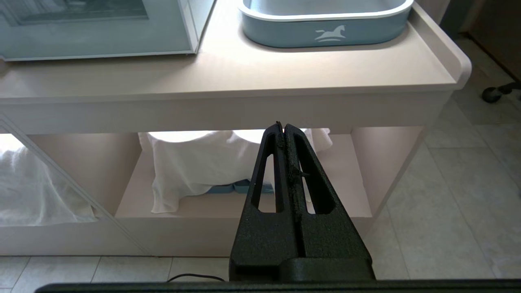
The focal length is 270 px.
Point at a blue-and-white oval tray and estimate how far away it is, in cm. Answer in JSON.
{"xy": [325, 28], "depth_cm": 48.1}
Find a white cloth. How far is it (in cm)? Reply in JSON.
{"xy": [191, 162], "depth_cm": 76.3}
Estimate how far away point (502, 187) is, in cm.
127.3
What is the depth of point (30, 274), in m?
1.137
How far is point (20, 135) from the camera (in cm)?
55.7
